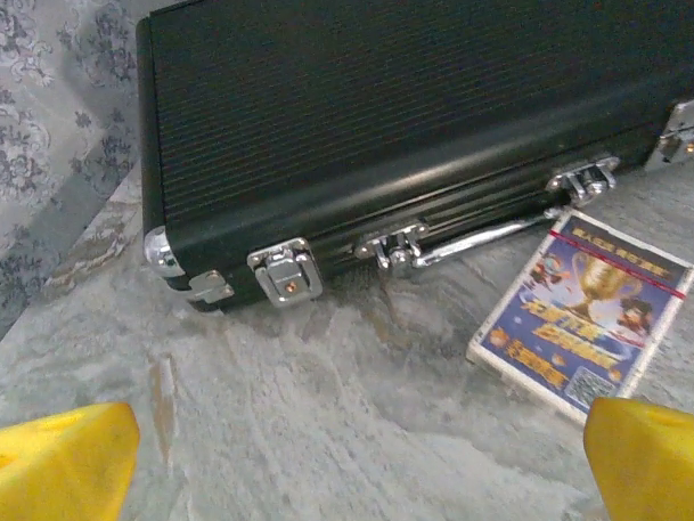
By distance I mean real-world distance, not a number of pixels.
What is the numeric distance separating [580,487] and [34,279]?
1.179 ft

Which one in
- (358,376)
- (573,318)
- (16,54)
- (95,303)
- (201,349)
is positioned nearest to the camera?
(573,318)

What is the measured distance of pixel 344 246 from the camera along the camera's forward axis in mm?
203

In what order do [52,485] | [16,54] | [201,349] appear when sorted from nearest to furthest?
[52,485] < [201,349] < [16,54]

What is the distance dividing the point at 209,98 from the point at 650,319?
0.738 ft

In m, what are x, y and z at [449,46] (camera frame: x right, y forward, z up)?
(0.050, 0.215, 0.104)

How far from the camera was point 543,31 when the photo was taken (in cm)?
20.9

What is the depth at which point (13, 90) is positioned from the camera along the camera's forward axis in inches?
11.04

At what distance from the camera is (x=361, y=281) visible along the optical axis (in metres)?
0.235

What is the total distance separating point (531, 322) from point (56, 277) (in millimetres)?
269

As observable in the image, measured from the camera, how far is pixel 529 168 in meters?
0.195

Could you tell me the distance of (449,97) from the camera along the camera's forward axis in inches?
7.70

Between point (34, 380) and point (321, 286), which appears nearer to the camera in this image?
point (321, 286)

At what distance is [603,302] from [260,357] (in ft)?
0.523

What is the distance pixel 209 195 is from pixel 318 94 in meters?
0.072

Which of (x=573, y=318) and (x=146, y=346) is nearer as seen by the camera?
(x=573, y=318)

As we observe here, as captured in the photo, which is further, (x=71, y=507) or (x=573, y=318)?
(x=573, y=318)

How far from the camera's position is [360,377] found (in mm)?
209

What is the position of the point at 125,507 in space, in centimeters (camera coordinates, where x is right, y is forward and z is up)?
(-9.8, 19.7, -10.9)

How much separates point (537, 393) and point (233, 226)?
0.453ft

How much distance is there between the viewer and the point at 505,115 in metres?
0.185

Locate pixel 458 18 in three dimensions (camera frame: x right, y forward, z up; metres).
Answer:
(0.057, 0.224, 0.123)

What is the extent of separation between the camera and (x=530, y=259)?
0.740 feet
